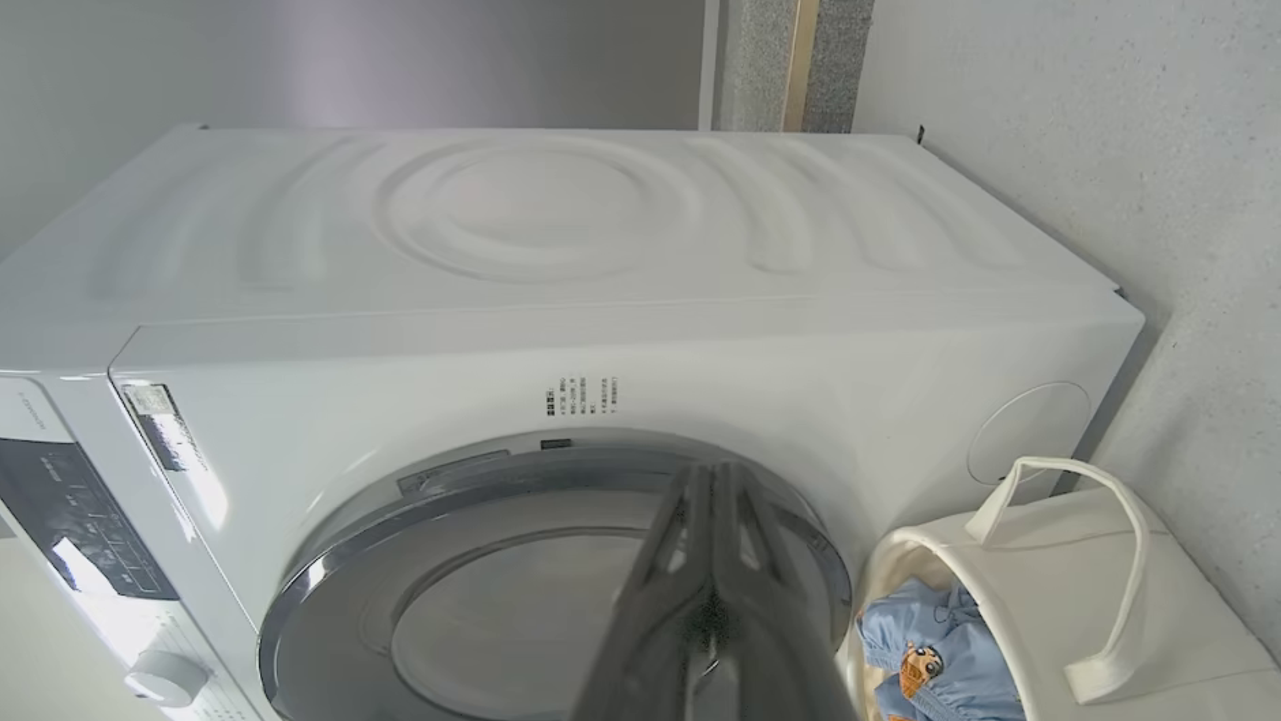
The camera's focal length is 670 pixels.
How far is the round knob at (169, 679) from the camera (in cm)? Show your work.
Actual size ≈ 5.4 cm
Edges: (135, 661), (195, 693)
Apparent size = √((195 - 135)² + (693 - 661)²) = 68 px
Depth = focal length · actual size / apparent size = 670 · 5.4 / 68 = 53.2 cm
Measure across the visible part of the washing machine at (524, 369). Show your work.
Actual size ≈ 83.4 cm
Edges: (127, 680), (825, 136)
Apparent size = √((825 - 127)² + (680 - 136)²) = 885 px
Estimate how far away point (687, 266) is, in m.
0.495
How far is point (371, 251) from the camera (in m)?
0.462
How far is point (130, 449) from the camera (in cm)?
40.0
